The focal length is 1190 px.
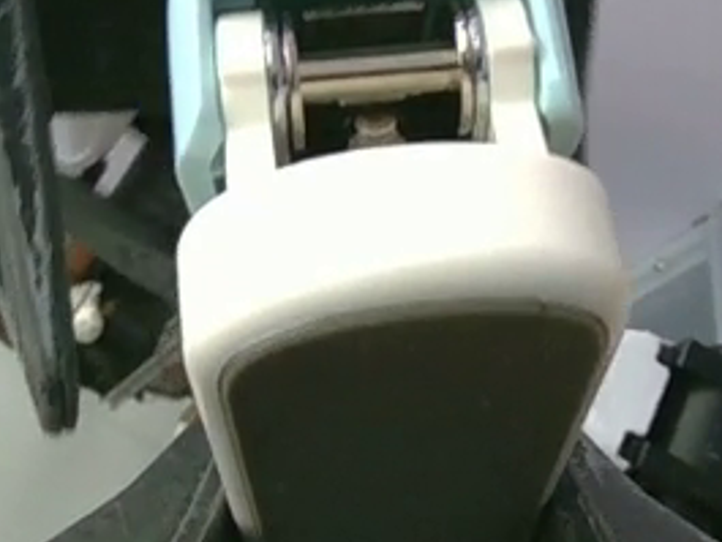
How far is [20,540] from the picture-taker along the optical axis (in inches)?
113.34

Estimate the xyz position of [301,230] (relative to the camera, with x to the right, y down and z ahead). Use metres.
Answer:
(-0.003, -0.002, 0.070)

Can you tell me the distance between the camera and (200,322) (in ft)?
0.24

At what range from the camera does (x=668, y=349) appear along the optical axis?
1.752 feet

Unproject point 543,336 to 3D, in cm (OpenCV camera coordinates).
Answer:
(1.2, 0.4, 7.5)

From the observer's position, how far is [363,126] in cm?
8.3

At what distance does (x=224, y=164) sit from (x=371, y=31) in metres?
0.01

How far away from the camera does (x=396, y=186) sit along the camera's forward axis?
7.1 centimetres

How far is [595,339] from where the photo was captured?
0.254 ft

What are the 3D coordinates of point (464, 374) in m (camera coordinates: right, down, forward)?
(0.007, 0.007, 0.078)

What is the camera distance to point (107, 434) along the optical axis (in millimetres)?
3184

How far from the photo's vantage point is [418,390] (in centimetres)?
8.0

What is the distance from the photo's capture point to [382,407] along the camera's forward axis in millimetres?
81
